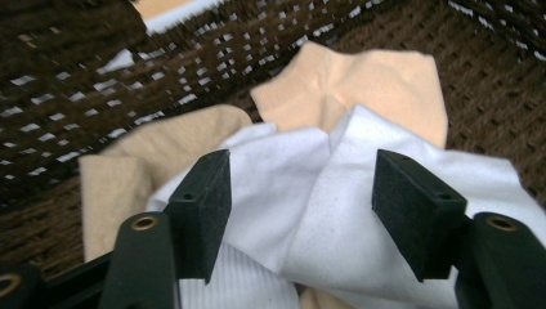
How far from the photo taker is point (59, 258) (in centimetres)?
15.7

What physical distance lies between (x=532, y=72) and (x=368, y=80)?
4.55 inches

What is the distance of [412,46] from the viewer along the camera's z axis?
0.691ft

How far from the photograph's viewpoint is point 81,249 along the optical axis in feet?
0.519

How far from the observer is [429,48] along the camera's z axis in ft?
0.686

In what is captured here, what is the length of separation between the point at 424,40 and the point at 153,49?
0.193m

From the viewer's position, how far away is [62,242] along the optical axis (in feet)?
0.526

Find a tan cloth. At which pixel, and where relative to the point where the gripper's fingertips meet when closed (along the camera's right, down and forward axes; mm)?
[121, 180], offset (-94, 7, 42)

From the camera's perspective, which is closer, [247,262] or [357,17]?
[247,262]

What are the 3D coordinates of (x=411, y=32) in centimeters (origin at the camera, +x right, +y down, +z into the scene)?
(10.8, -9.5, 21.7)

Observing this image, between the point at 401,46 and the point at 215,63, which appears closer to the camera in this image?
the point at 215,63

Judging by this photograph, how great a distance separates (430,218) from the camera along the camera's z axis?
69 mm

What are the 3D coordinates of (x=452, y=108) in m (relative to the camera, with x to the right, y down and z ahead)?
(0.120, -0.031, 0.185)

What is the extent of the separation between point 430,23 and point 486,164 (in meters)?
0.147

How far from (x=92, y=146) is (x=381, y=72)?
195 mm

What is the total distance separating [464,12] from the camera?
221 mm

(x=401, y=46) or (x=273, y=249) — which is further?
(x=401, y=46)

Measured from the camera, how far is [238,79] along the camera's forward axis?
201mm

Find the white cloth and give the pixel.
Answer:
(303, 207)
